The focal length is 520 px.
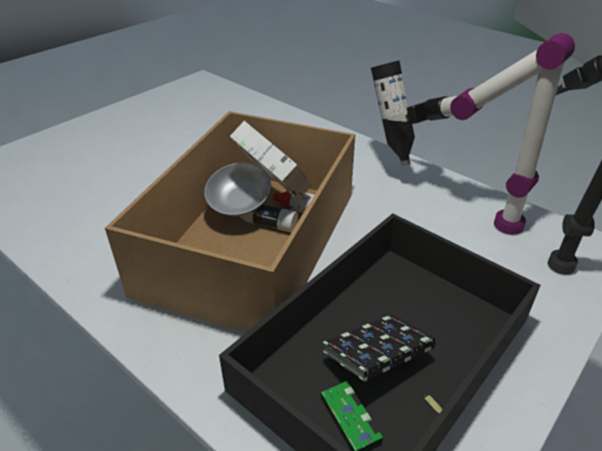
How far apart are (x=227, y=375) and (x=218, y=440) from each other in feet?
0.397

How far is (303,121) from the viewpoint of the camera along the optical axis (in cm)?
200.8

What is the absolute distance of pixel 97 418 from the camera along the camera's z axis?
1.933 m

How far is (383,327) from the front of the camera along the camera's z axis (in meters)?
1.159

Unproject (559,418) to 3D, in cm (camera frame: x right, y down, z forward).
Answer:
(96.1, 71.7, 190.5)

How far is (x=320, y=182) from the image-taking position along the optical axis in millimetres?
1619

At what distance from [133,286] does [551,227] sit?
116.5 cm

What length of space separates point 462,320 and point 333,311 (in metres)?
0.307

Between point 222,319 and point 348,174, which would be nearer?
point 222,319

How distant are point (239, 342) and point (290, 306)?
0.145 m

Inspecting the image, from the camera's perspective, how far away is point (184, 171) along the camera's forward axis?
1.404 meters

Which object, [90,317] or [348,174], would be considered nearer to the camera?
[90,317]

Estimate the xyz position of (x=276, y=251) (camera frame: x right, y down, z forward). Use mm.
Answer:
(-66, 72, 1419)

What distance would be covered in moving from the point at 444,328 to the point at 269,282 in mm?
441

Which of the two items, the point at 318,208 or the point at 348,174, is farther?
the point at 348,174

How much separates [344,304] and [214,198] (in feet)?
1.623

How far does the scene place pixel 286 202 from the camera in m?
1.531

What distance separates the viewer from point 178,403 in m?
1.068

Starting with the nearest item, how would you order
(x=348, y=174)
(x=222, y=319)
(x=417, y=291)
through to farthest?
(x=222, y=319)
(x=417, y=291)
(x=348, y=174)

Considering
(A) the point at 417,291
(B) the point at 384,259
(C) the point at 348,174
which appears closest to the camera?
(A) the point at 417,291

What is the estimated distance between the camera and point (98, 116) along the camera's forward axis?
2034 mm

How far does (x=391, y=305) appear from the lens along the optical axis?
1264 mm

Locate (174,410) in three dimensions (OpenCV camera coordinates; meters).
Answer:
(-0.254, 0.371, 1.056)
